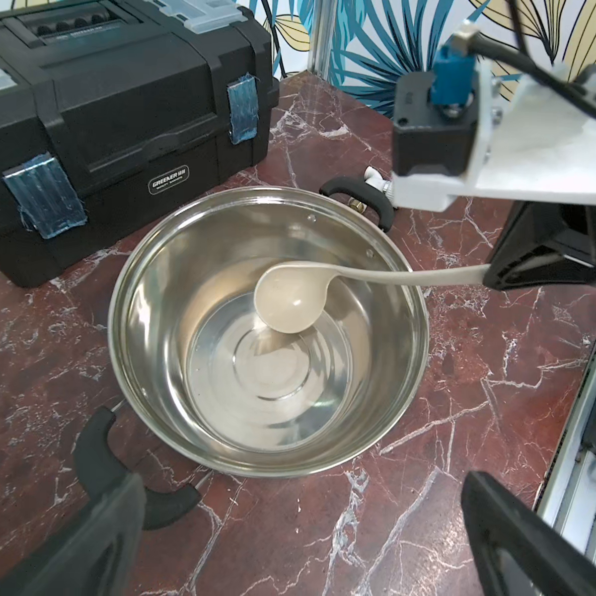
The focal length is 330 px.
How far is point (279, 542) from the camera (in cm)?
28.9
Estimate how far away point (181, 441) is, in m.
0.22
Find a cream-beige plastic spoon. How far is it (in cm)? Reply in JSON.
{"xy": [284, 302], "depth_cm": 37.0}
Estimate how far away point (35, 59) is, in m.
0.32
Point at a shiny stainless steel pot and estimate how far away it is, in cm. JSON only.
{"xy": [145, 331], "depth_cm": 29.3}
